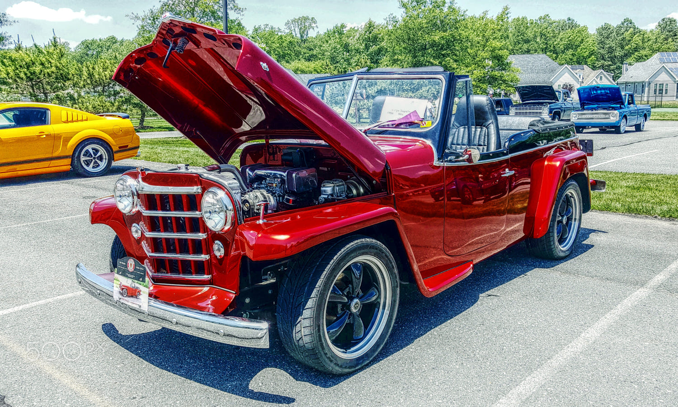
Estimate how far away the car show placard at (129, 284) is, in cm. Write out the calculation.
Opposite edges: (131, 257), (131, 306)
Physical size: about 28.1 cm
Size in pixels = 306 - 257 = 49 px
Focal length: about 490 px
Depth = focal length * physical size / size in pixels = 490 * 28.1 / 49 = 281.0 cm
